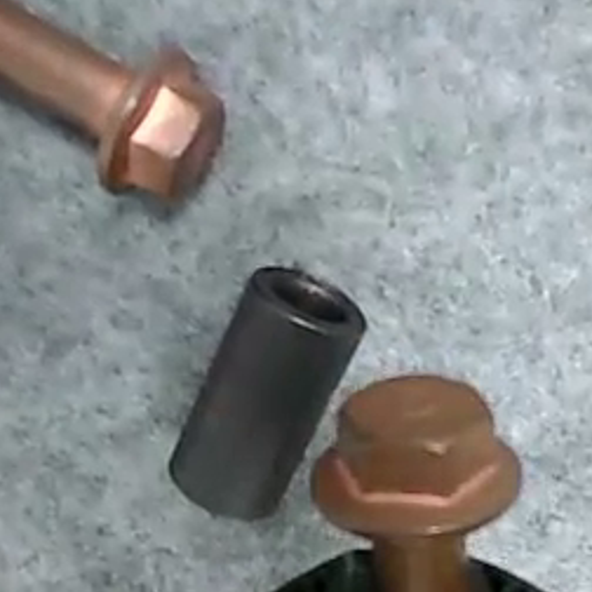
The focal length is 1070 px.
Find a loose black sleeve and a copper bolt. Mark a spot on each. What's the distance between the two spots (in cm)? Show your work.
Loose black sleeve: pixel (266, 421), depth ≈ 15.6 cm
Copper bolt: pixel (414, 452), depth ≈ 10.9 cm
Offset in the image plane ≈ 2.3 cm
Depth offset = 15.6 - 10.9 = 4.7 cm
Total distance = √(offset in the image plane² + depth offset²) = √(2.3² + 4.7²) = 5.2 cm
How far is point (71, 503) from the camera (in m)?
0.183
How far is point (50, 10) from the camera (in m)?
0.146
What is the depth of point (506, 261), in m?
0.159
